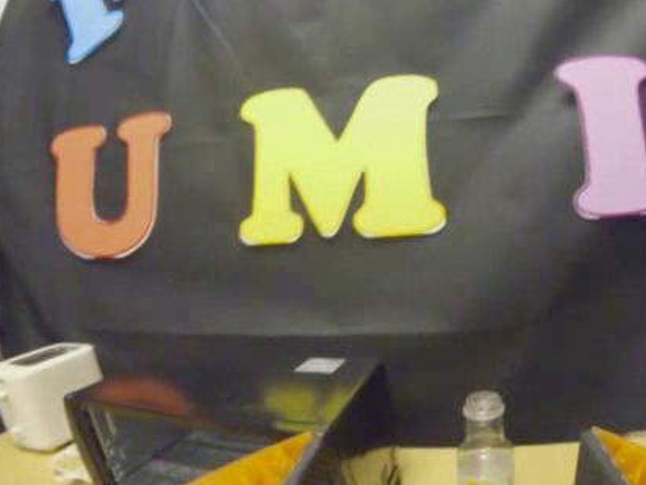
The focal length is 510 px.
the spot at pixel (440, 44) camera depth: 79.6 centimetres
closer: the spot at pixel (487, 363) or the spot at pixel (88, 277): The spot at pixel (487, 363)
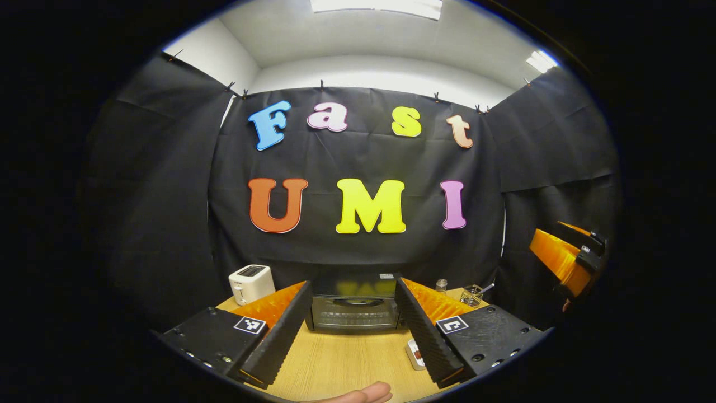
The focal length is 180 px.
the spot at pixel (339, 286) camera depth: 48.5 centimetres
